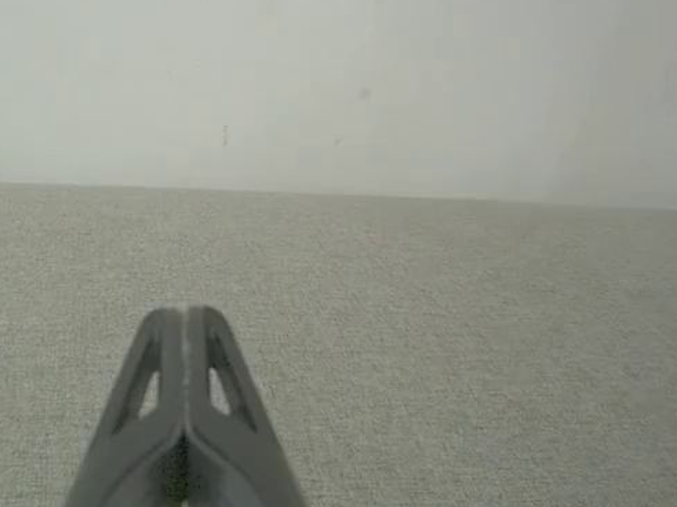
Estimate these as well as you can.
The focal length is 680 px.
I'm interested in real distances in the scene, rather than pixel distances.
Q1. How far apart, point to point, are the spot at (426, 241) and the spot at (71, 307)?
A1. 8.9 inches.

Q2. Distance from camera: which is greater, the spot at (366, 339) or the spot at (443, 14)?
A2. The spot at (443, 14).

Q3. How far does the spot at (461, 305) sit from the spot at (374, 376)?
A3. 3.5 inches.

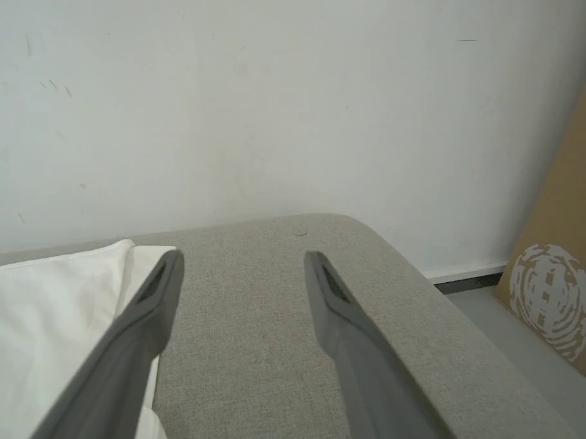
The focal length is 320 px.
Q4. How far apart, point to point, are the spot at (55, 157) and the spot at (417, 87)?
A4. 24.5 inches.

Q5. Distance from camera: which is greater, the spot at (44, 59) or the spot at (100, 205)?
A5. The spot at (100, 205).

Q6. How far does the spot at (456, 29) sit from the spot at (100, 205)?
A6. 26.5 inches.

